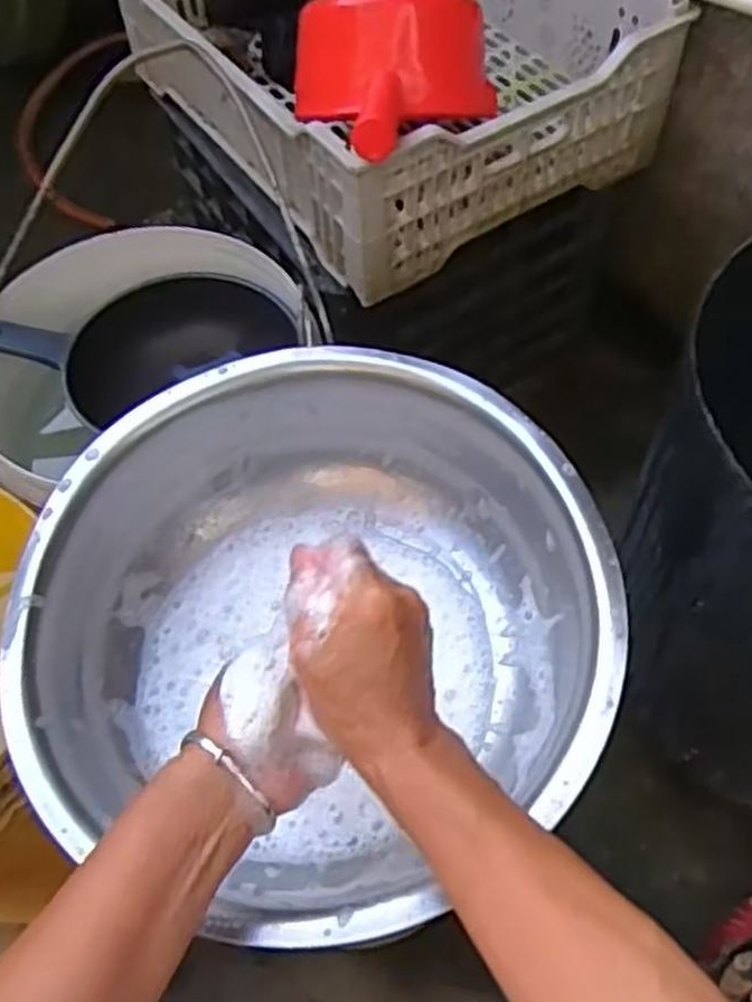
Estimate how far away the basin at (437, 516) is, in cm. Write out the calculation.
Endpoints: (0, 653), (627, 653)
Real span ≈ 39.9 cm
Span in pixels = 627 - 0 = 627 px
Focal length ≈ 870 px
Distance from the camera = focal length · real span / span in pixels = 870 · 39.9 / 627 = 55.4 cm
